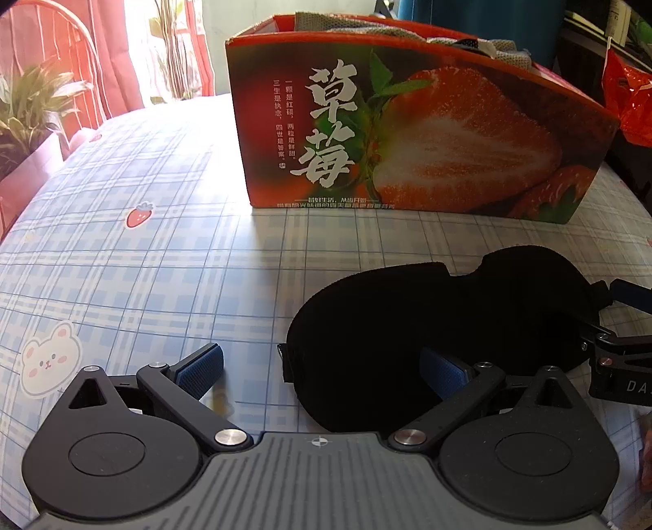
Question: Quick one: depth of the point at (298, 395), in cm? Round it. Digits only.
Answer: 14

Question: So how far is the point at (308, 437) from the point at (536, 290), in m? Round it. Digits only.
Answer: 0.18

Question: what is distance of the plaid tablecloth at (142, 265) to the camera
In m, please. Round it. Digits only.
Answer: 0.19

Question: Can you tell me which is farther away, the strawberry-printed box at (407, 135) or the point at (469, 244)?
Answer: point at (469, 244)

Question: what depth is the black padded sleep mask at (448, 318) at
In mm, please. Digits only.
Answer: 159

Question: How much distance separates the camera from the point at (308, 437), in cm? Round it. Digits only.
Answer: 6

